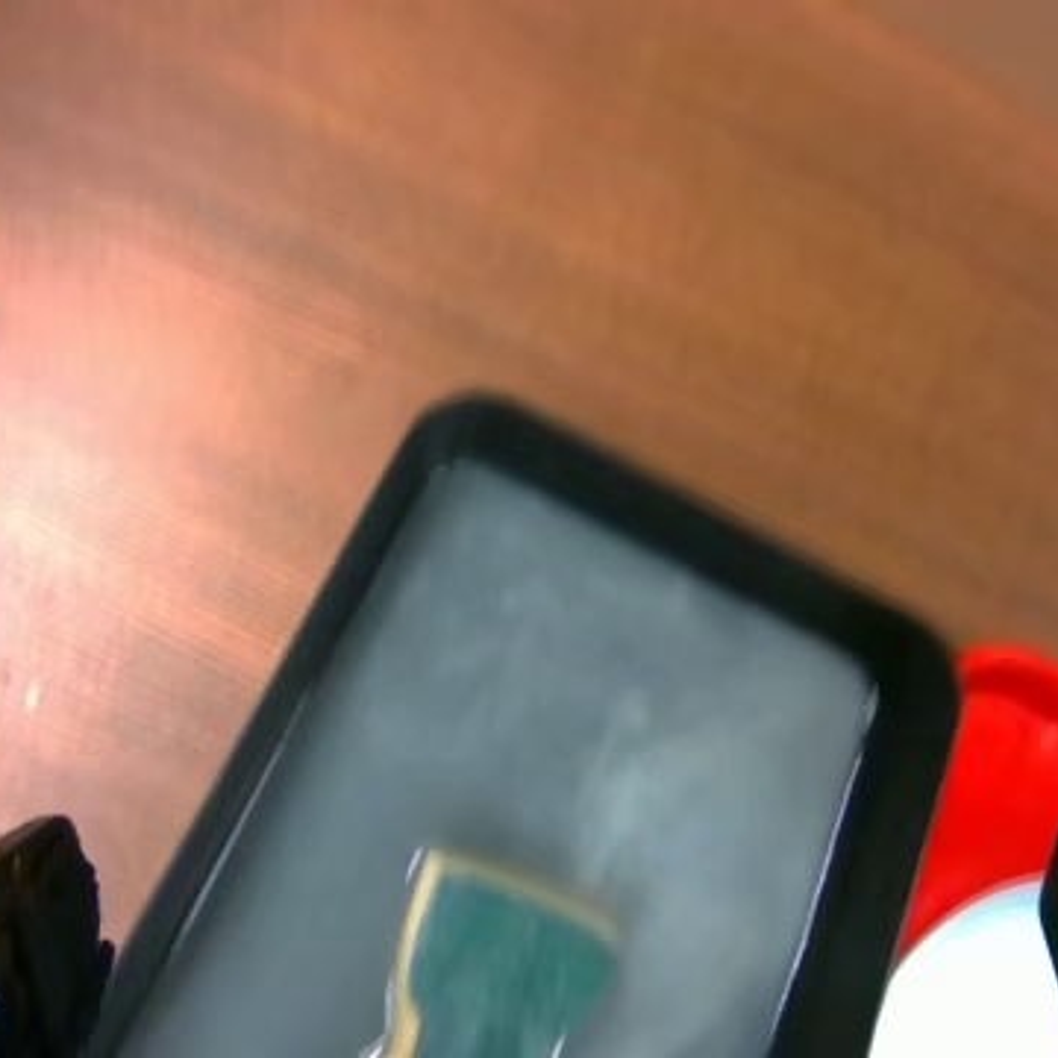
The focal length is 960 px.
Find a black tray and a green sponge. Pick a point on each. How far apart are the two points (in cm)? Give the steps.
Black tray: pixel (474, 430), depth ≈ 29.3 cm
Green sponge: pixel (506, 944), depth ≈ 27.3 cm
Difference in the image plane ≈ 15.0 cm
Depth difference = 29.3 - 27.3 = 2.0 cm
Straight-line distance = sqrt(difference in the image plane^2 + depth difference^2) = sqrt(15.0^2 + 2.0^2) = 15.1 cm
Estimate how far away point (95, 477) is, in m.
0.285
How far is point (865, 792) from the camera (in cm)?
30.8
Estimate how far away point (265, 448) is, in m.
0.302
